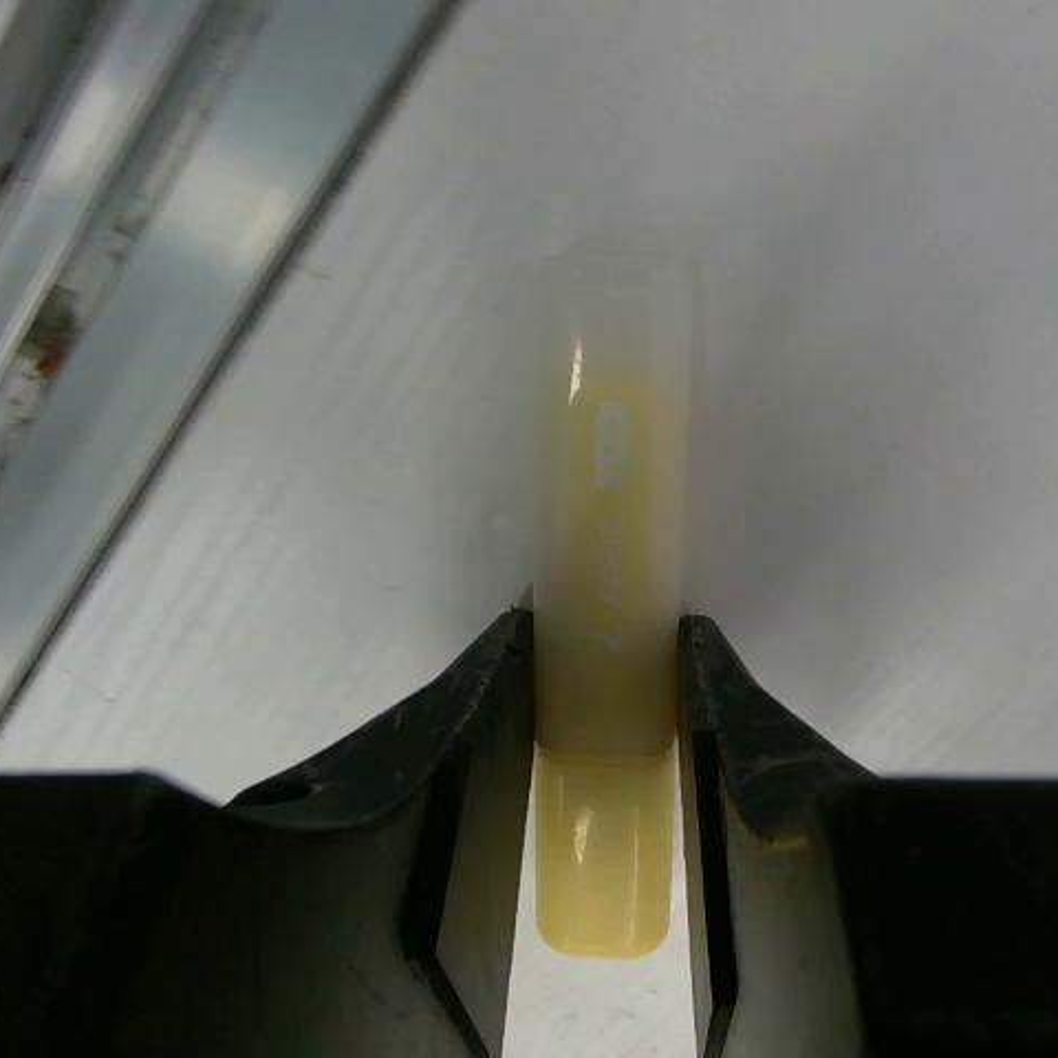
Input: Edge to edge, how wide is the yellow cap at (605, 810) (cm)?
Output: 2.2 centimeters
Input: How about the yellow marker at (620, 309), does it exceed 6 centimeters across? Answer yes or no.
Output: No
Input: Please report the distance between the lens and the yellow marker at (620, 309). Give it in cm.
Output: 13.3 centimeters
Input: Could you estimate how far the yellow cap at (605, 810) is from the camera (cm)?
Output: 14.3 centimeters
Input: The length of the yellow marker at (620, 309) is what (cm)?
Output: 11.9 centimeters
